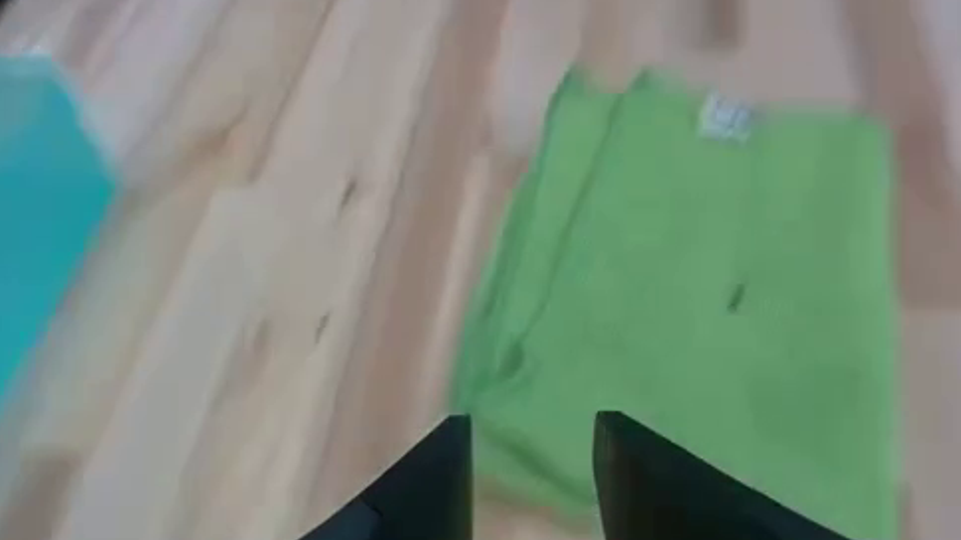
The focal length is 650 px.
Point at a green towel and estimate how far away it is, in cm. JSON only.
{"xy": [684, 304], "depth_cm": 26.6}
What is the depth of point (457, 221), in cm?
30.1
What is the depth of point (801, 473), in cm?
22.6
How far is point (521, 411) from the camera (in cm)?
24.8
